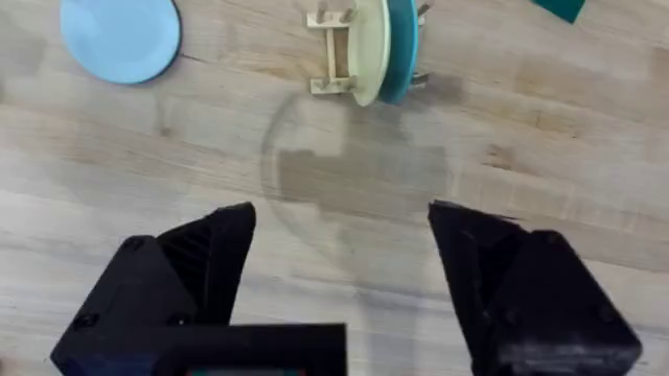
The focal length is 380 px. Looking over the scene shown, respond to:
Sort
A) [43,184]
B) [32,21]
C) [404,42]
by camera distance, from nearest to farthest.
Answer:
1. [404,42]
2. [32,21]
3. [43,184]

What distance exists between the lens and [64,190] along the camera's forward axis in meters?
0.418

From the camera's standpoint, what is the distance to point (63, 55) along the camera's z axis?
395 millimetres

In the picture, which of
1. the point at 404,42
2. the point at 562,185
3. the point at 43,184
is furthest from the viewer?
the point at 562,185

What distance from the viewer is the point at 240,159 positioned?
432 millimetres

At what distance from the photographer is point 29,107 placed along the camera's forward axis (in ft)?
1.313

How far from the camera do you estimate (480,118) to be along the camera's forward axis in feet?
1.484

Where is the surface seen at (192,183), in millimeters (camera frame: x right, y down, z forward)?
(-165, 1, 431)

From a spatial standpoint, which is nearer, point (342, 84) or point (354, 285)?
point (342, 84)

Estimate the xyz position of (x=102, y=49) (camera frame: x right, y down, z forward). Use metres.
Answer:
(-0.243, -0.137, 0.392)

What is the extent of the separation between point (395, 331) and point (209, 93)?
1.200 feet

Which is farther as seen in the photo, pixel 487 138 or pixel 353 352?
pixel 353 352

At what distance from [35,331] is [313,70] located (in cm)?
43.9

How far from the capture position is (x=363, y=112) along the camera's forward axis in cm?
43.7

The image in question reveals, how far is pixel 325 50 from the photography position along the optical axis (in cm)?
42.1

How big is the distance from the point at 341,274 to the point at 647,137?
42.0cm

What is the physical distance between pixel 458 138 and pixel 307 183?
0.186m

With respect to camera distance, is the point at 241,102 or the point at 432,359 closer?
the point at 241,102

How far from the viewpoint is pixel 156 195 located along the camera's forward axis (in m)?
0.429

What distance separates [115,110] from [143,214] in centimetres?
11.8

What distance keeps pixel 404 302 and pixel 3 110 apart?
49.6cm

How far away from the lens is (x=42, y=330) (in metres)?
0.442

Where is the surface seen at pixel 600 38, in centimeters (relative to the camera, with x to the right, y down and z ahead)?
(30.8, -17.1, 45.1)
